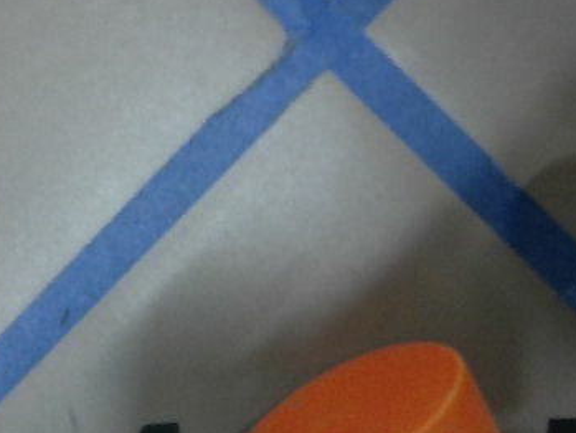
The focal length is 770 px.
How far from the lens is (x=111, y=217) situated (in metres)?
0.16

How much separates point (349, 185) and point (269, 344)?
0.122 ft

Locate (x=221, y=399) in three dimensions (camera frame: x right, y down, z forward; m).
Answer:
(-0.014, 0.038, 0.164)

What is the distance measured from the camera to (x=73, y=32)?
0.15 m

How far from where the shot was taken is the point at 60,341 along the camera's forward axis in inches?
6.48

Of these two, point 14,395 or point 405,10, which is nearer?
point 405,10

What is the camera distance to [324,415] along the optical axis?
137 mm

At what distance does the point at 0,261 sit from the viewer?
0.532 feet

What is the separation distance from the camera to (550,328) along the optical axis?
15.6 centimetres

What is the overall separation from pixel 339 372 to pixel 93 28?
84mm

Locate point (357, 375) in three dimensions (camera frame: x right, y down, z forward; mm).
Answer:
(13, 30, 145)

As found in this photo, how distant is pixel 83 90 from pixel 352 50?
0.06 meters

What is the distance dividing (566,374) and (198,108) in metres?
0.09

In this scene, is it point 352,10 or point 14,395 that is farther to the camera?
point 14,395

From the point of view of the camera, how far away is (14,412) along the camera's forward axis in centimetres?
16.8

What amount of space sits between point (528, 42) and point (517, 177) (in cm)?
2.6

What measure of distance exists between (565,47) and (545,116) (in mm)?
14

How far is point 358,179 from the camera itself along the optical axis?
153mm

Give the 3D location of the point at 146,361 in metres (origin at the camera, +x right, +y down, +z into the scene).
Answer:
(-0.030, 0.030, 0.164)

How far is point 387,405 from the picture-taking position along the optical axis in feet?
0.42
